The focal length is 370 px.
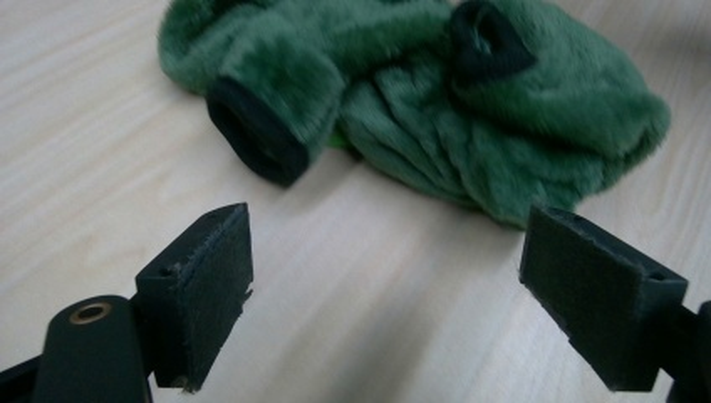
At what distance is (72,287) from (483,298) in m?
0.159

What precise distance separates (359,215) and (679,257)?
0.141 metres

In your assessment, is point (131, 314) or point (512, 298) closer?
point (131, 314)

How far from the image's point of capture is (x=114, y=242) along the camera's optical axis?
0.482ft

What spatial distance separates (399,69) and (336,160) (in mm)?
50

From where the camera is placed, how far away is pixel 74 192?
157 millimetres

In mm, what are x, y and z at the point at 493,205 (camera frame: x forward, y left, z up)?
(137, -52, -1)

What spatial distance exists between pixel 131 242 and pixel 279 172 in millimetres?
66

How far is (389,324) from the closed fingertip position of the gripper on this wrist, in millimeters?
46

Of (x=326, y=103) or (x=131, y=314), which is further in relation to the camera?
(x=326, y=103)

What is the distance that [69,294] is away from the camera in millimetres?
136

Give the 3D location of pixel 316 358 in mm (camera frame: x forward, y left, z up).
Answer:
(130, 14, -56)

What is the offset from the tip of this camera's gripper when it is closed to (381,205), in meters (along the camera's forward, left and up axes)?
(0.049, -0.002, 0.006)

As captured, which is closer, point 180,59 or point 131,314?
point 131,314

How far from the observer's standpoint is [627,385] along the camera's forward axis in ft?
0.218

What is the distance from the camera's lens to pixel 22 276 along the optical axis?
0.139 metres

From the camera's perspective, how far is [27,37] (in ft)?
0.669

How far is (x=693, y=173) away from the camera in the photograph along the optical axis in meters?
0.181

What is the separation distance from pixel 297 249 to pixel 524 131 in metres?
0.097

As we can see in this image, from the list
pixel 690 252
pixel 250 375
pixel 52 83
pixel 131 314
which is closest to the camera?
pixel 131 314

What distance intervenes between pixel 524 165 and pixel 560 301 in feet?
0.204

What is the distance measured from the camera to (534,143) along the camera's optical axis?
0.130 m

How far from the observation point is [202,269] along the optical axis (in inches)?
2.75

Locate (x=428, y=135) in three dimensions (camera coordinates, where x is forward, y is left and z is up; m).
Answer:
(0.146, -0.029, 0.027)

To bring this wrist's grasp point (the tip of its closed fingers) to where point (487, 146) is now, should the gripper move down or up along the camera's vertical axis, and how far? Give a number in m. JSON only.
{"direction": "up", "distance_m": 0.028}

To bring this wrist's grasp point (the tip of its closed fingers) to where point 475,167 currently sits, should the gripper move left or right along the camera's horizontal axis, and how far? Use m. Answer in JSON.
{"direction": "right", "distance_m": 0.036}

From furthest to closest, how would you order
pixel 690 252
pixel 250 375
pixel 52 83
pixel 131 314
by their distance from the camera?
pixel 52 83
pixel 690 252
pixel 250 375
pixel 131 314
